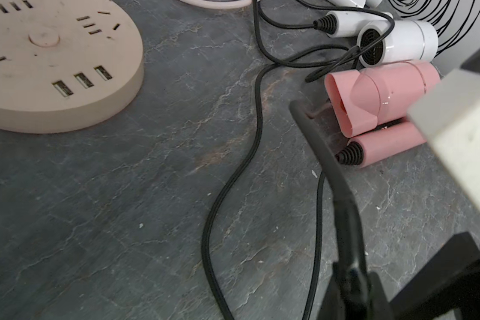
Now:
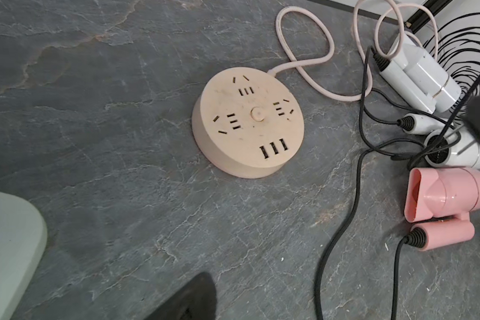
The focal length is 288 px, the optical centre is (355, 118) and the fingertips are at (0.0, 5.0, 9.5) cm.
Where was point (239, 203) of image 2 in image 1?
[49, 168]
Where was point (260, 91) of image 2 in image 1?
[46, 4]
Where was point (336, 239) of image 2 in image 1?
[233, 181]
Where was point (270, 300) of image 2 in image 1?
[125, 282]
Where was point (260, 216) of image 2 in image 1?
[93, 178]
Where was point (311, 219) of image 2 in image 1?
[189, 165]
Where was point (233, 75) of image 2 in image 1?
out of view
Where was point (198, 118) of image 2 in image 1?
out of view
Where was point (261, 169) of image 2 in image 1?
[64, 113]
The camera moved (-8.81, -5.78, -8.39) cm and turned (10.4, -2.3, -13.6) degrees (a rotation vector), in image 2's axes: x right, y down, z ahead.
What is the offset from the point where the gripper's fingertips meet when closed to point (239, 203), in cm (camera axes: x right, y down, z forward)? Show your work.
Match in image 1: (49, 168)
Lens distortion: small
Corrected for the turn = (49, 168) rotated by (-10.4, 2.3, 13.6) degrees = (56, 148)
Parallax in x = 56 - 239 = -183 px
Pixels from centre = 56 - 355 = -299 px
Depth = (focal length · move right - pixels from centre · move ahead) / parallax = (288 · (-8.81) - (-299) · (-8.39)) / (-183) = (-2537.28 - 2508.61) / (-183) = -5045.89 / (-183) = 27.6 cm
Right of the camera ≈ -11.0 cm
Down from the camera ≈ 7.5 cm
Offset = (right, down, depth) - fingertips = (-11.0, 7.5, 27.6) - (0.0, 5.0, 9.5) = (-11.0, 2.5, 18.1) cm
Between the fingers? no
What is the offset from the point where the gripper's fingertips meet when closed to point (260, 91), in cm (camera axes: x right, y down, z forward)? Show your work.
Match in image 1: (46, 4)
Lens distortion: small
Corrected for the turn = (46, 4) rotated by (-10.4, 2.3, 13.6) degrees = (115, 4)
Parallax in x = 115 - 260 = -145 px
Pixels from centre = 115 - 355 = -240 px
Depth = (focal length · move right - pixels from centre · move ahead) / parallax = (288 · (-8.81) - (-240) · (-8.39)) / (-145) = (-2537.28 - 2013.6) / (-145) = -4550.88 / (-145) = 31.4 cm
Right of the camera ≈ -10.3 cm
Down from the camera ≈ -2.8 cm
Offset = (right, down, depth) - fingertips = (-10.3, -2.8, 31.4) - (0.0, 5.0, 9.5) = (-10.3, -7.8, 21.9) cm
Between the fingers? no
